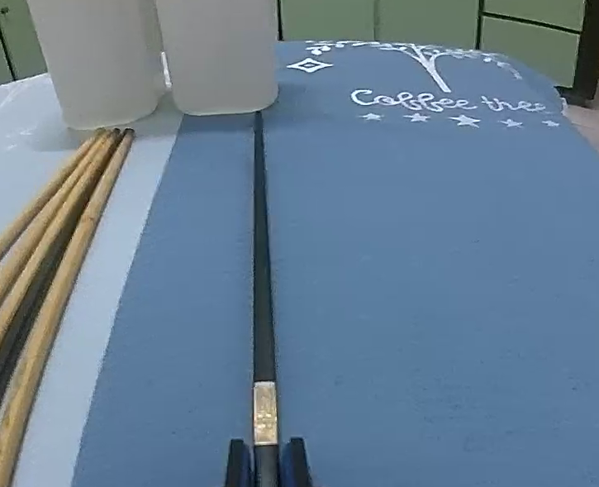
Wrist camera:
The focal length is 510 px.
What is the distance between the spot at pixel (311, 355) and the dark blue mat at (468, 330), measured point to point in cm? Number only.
5.2
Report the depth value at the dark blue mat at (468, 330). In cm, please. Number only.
15.8
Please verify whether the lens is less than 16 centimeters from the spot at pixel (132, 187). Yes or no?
no
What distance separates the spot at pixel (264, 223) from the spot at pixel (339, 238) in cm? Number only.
3.0
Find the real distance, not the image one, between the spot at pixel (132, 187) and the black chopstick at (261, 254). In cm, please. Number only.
9.3
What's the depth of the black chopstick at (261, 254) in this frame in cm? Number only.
18.5
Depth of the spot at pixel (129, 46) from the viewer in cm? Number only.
27.7
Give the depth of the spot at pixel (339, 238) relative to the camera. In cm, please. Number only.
19.7
